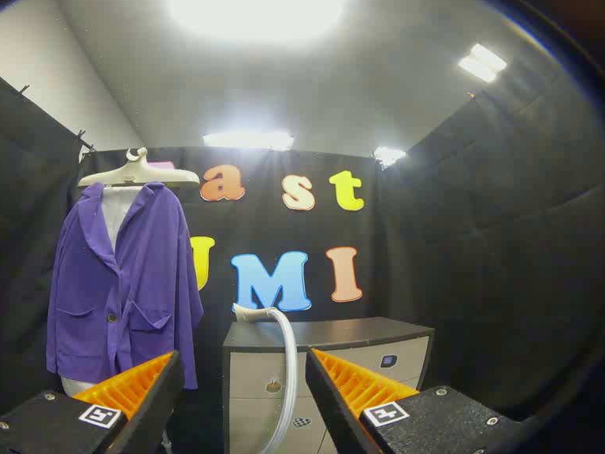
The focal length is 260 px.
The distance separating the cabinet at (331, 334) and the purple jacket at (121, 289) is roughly 54.2 cm.
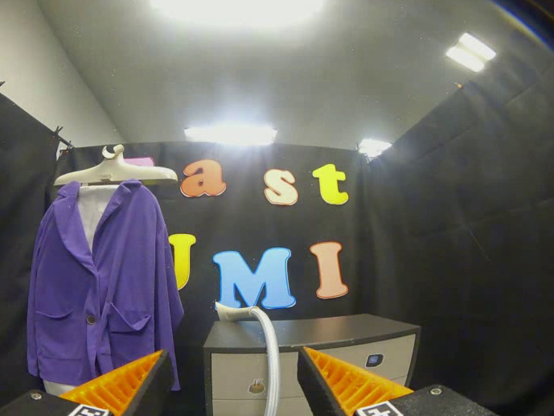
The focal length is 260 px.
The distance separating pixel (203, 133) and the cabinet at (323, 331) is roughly 296.5 cm.
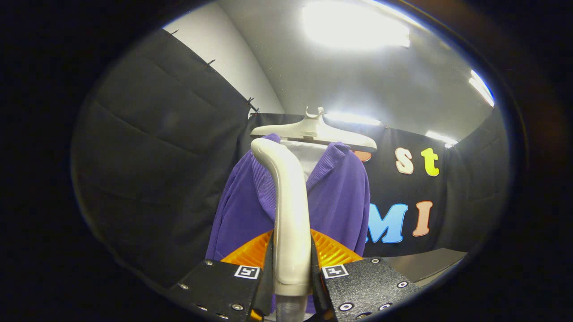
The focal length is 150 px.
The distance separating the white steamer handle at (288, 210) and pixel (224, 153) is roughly 96.5 cm.
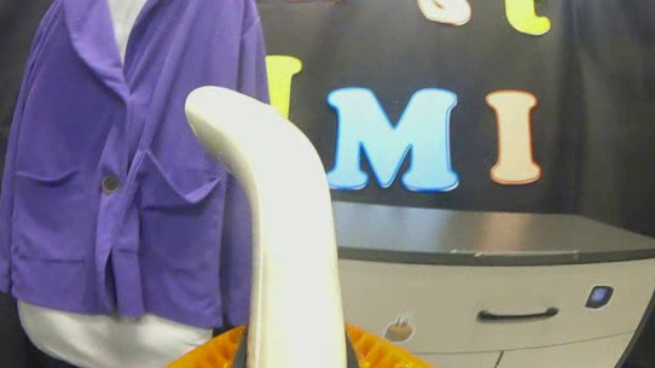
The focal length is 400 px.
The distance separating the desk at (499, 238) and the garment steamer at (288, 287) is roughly 48.6 cm.
